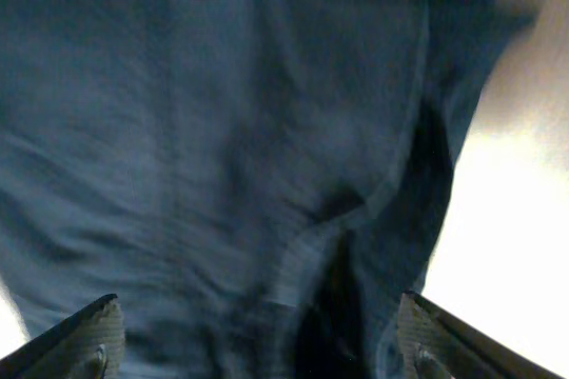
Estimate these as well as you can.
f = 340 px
- Estimate the distance between the fingertips and the cloth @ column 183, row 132.
- ~0.131 m.
